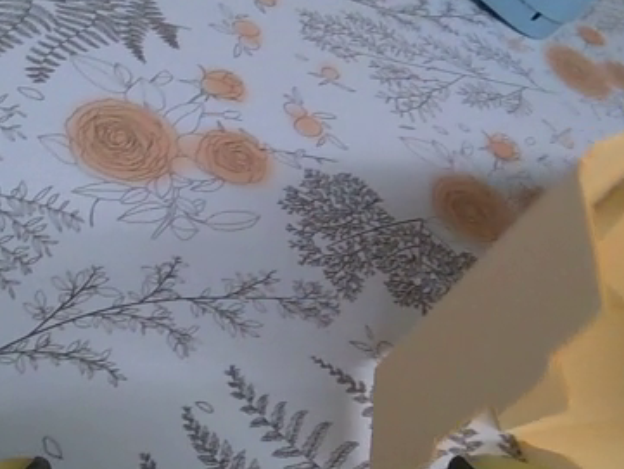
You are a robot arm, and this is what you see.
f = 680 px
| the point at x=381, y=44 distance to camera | 343 mm |
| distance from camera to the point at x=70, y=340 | 182 mm |
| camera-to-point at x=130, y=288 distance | 200 mm |
